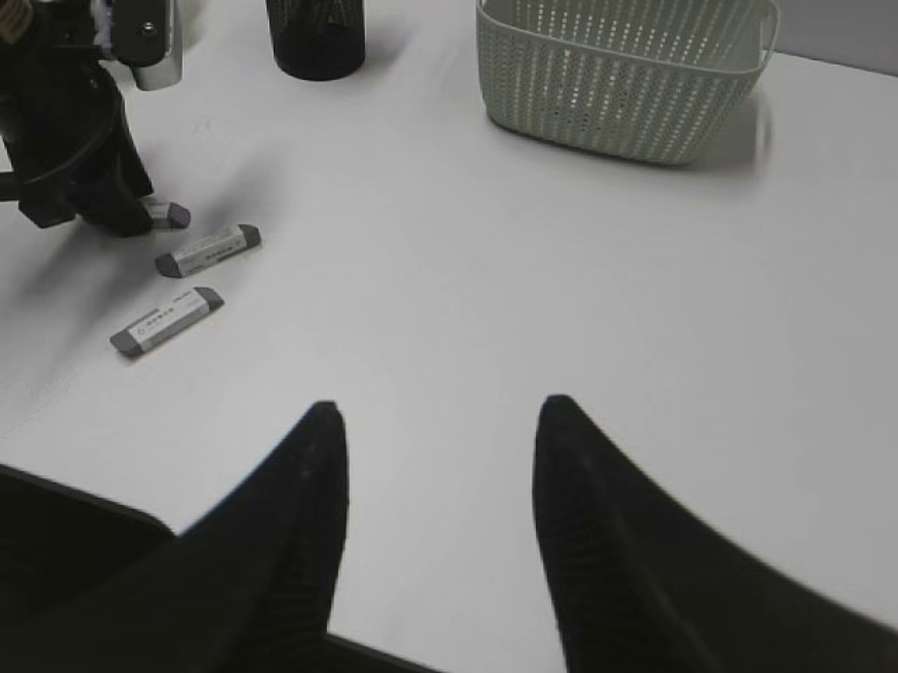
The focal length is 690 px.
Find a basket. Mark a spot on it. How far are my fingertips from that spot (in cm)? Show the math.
Where the fingertips would meet: pixel (444, 455), depth ≈ 12.1 cm
Basket: pixel (640, 80), depth ≈ 46.1 cm
Ahead = object depth - fingertip depth = 46.1 - 12.1 = 34.0 cm
Right of the fingertips ≈ 12.7 cm
Down from the fingertips ≈ -17.9 cm
Distance = √(ahead² + right² + down²) = √(34.0² + 12.7² + (-17.9)²) = 40.5 cm
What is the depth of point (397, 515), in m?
0.343
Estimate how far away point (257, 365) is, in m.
0.392
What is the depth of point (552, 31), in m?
0.587
